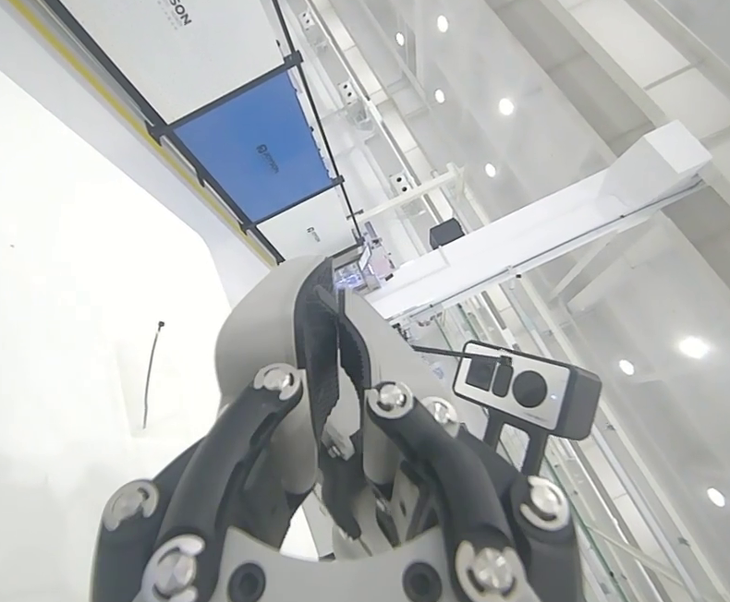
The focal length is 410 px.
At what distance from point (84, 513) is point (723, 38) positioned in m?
3.494

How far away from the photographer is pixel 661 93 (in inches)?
99.60

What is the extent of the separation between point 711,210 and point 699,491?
2.651 metres

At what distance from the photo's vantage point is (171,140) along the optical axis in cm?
188.6

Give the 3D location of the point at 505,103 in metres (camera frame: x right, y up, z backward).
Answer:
(1.291, 1.877, -3.847)

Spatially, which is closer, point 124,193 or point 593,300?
point 124,193

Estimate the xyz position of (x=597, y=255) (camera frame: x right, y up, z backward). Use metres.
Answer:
(2.008, 0.441, -3.839)

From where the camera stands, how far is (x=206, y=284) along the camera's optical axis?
2.226 ft

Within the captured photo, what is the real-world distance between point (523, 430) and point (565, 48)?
149.21 inches

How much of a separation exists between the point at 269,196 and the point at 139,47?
44.84 inches

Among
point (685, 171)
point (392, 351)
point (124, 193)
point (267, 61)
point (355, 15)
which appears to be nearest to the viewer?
point (392, 351)

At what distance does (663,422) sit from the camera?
4.108 metres

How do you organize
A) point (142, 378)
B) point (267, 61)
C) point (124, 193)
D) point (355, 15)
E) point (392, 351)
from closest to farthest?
point (392, 351) → point (142, 378) → point (124, 193) → point (267, 61) → point (355, 15)

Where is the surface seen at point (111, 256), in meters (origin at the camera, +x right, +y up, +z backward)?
(-0.280, 0.051, -0.421)

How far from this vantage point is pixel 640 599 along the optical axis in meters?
4.946

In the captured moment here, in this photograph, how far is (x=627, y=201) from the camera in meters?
2.654

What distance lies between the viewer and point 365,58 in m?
5.006

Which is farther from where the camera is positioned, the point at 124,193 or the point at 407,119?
the point at 407,119

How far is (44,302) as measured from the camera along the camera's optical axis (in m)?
0.304

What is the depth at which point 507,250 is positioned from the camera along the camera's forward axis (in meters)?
2.843

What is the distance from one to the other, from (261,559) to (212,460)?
1.9cm

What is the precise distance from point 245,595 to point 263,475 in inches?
0.86
